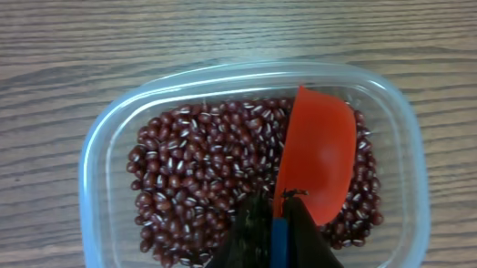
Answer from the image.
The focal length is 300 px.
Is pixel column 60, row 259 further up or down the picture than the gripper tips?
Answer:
down
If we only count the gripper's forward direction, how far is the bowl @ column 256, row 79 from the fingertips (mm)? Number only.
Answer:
58
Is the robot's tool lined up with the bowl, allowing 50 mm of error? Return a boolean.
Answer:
true
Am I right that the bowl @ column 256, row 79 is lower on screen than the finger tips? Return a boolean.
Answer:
false
